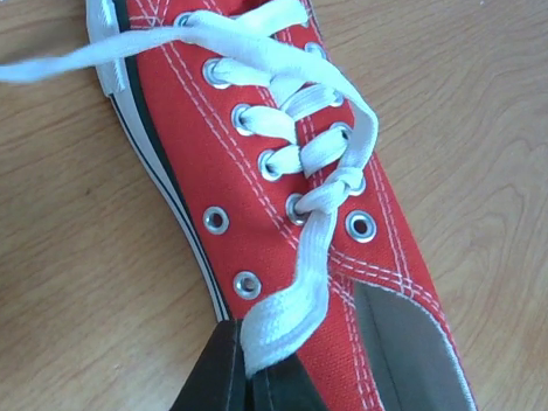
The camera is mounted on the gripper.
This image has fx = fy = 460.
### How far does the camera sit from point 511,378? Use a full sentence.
Measured from the camera, point 511,378 is 25.6 centimetres away.

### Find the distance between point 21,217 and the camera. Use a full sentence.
Point 21,217 has a depth from the camera of 13.8 centimetres.

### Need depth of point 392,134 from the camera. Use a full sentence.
The picture puts point 392,134 at a depth of 24.2 centimetres.

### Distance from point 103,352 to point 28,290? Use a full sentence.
Point 28,290 and point 103,352 sit about 3.0 centimetres from each other.

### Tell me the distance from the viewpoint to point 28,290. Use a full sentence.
From where the picture was taken, point 28,290 is about 13.6 centimetres away.

